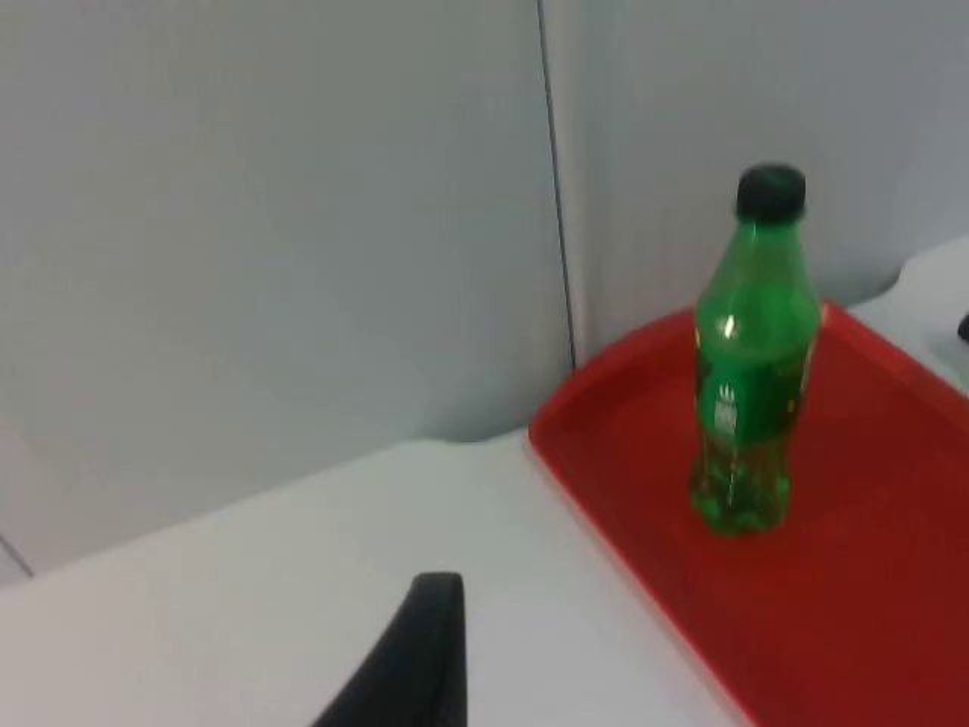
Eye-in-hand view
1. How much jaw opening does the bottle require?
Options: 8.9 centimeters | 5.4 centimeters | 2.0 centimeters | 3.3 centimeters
5.4 centimeters
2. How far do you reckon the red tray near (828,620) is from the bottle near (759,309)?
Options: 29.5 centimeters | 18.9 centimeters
18.9 centimeters
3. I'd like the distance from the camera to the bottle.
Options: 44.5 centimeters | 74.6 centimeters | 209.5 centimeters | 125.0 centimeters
44.5 centimeters
